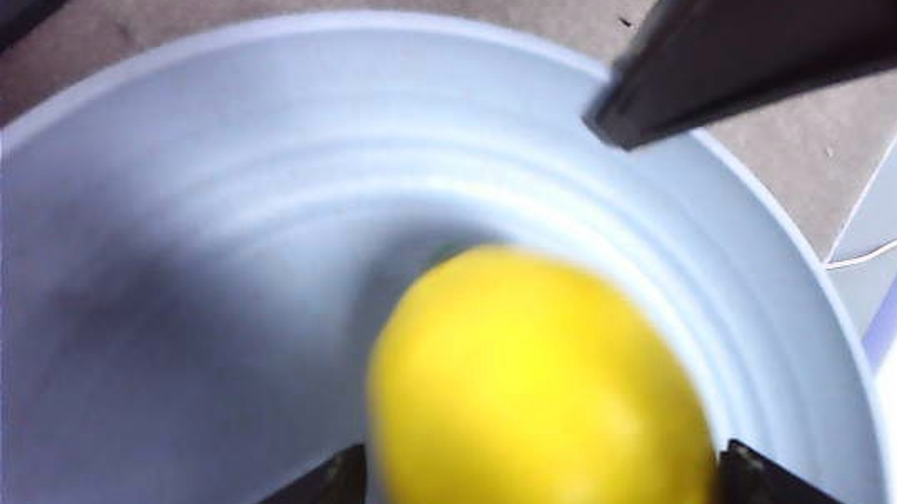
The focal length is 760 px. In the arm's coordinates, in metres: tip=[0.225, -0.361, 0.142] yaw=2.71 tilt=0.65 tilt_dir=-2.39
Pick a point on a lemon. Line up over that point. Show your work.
Lemon: at (544, 463)
Where the gripper would land: (545, 467)
Gap right in the picture ≈ -0.005 m
Gap up in the picture ≈ 0.000 m
Picture right, in the arm's axes = (cos(yaw), sin(yaw)) = (cos(2.71), sin(2.71)) = (-0.908, 0.418)
Picture up, in the arm's axes = (-sin(yaw), cos(yaw)) = (-0.418, -0.908)
Move = gap right × picture right + gap up × picture up = -0.005 × (-0.908, 0.418) + 0.000 × (-0.418, -0.908) = (0.005, -0.002) m
Target = tip + move = (0.225, -0.361) + (0.005, -0.002) = (0.230, -0.363) m
Length of the move = √(0.005² + (-0.002)²) = 0.005 m
Already lined up (within 0.02 m)? 0.005 < 0.02, so yes
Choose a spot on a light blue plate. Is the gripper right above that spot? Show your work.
Light blue plate: at (169, 249)
Where the gripper would land: (545, 467)
Gap right in the picture ≈ -0.079 m
Gap up in the picture ≈ 0.057 m
Picture right, in the arm's axes = (cos(yaw), sin(yaw)) = (cos(2.71), sin(2.71)) = (-0.908, 0.418)
Picture up, in the arm's axes = (-sin(yaw), cos(yaw)) = (-0.418, -0.908)
Move = gap right × picture right + gap up × picture up = -0.079 × (-0.908, 0.418) + 0.057 × (-0.418, -0.908) = (0.048, -0.085) m
Target = tip + move = (0.225, -0.361) + (0.048, -0.085) = (0.273, -0.446) m
Length of the move = √(0.048² + (-0.085)²) = 0.098 m
Lined up (within 0.02 m)? 0.098 ≥ 0.02, so no
